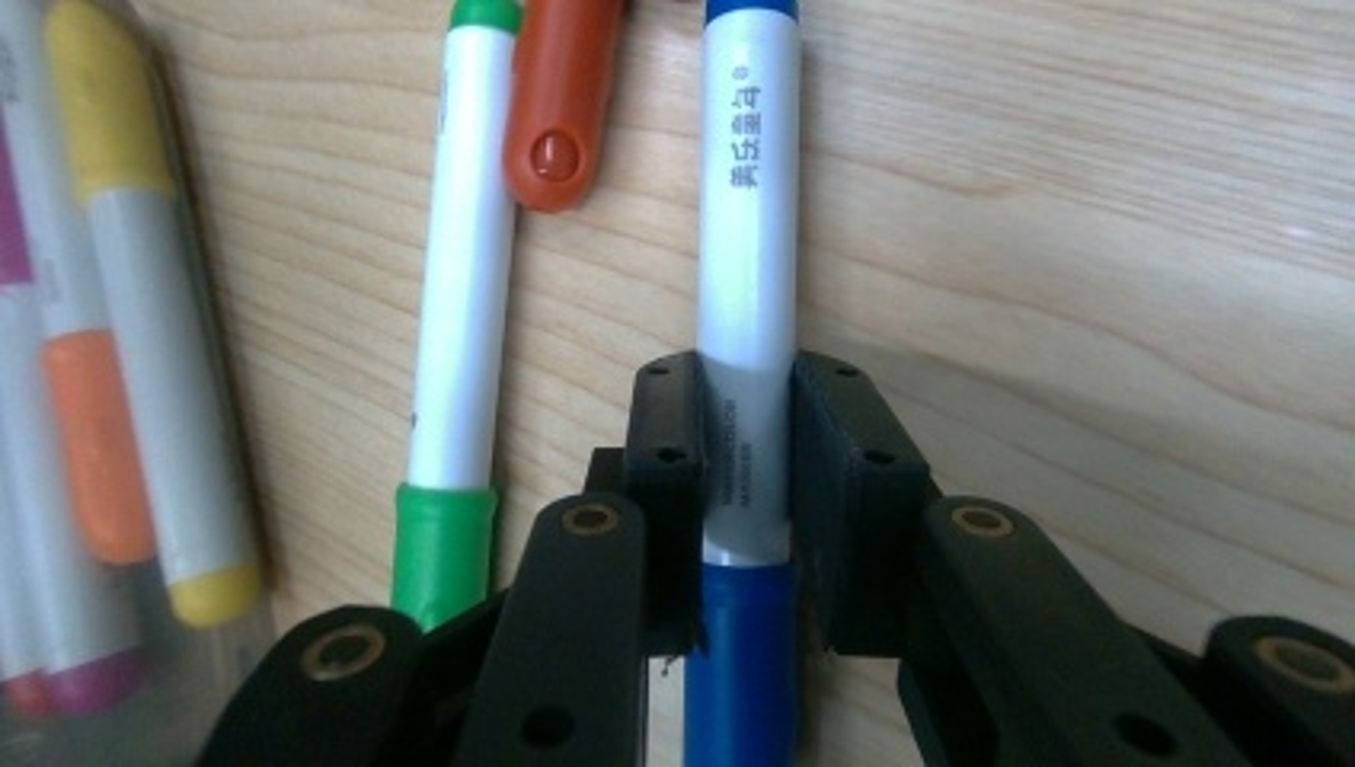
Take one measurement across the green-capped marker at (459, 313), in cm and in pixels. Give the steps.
Physical size: about 1.4 cm
Opposite edges: (421, 311), (504, 316)
Size in pixels = sqrt((504 - 421)^2 + (316 - 311)^2) = 83 px
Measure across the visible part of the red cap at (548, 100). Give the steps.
Physical size: about 1.5 cm
Opposite edges: (515, 95), (606, 110)
Size in pixels = sqrt((606 - 515)^2 + (110 - 95)^2) = 92 px
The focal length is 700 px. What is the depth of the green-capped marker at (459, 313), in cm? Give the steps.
Distance = focal length * physical size / size in pixels = 700 * 1.4 / 83 = 11.8 cm
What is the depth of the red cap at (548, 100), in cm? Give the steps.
Distance = focal length * physical size / size in pixels = 700 * 1.5 / 92 = 11.4 cm
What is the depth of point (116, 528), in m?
0.139
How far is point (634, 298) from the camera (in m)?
0.125
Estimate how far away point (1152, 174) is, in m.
0.101
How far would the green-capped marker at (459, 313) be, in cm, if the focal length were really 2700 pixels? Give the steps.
Distance = focal length * physical size / size in pixels = 2700 * 1.4 / 83 = 45.5 cm
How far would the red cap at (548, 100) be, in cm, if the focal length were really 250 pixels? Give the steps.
Distance = focal length * physical size / size in pixels = 250 * 1.5 / 92 = 4.1 cm
